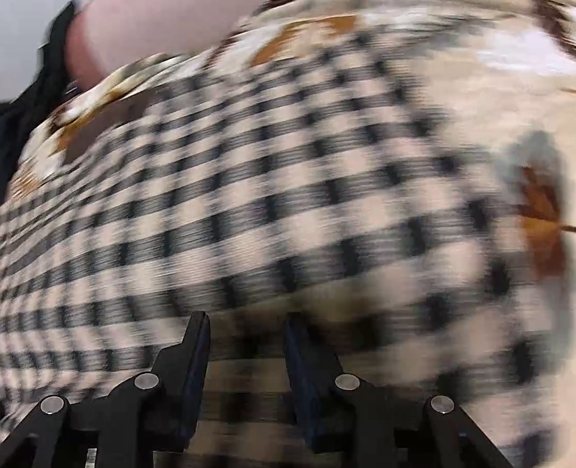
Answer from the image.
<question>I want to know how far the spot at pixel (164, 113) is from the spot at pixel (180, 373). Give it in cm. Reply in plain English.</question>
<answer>The distance separating the spot at pixel (164, 113) and the spot at pixel (180, 373) is roughly 22.8 centimeters.</answer>
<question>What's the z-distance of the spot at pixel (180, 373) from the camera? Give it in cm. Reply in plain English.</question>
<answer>From the viewpoint of this photo, the spot at pixel (180, 373) is 8.2 centimeters away.</answer>
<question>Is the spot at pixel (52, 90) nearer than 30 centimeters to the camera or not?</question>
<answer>no</answer>
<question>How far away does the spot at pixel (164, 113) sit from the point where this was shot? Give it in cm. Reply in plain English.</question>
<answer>Along the camera's viewing axis, the spot at pixel (164, 113) is 24.4 centimeters out.</answer>
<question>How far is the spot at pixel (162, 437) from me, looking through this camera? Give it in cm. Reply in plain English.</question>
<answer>Looking through the camera, the spot at pixel (162, 437) is about 6.2 centimeters away.</answer>
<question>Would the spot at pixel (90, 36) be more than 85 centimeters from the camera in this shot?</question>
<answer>no</answer>
